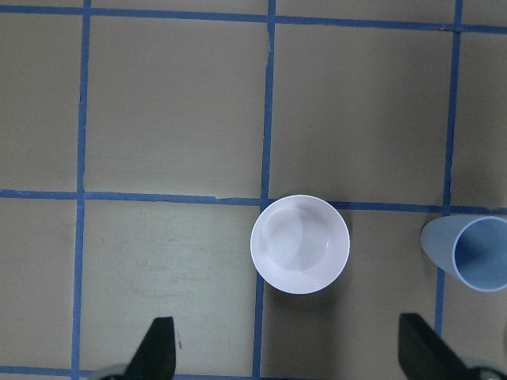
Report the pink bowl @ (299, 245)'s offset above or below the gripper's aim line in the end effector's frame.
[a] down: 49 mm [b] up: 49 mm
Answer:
[a] down: 49 mm
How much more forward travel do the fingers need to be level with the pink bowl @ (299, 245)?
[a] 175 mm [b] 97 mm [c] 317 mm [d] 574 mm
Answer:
[c] 317 mm
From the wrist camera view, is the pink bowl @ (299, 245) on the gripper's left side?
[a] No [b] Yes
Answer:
[a] No
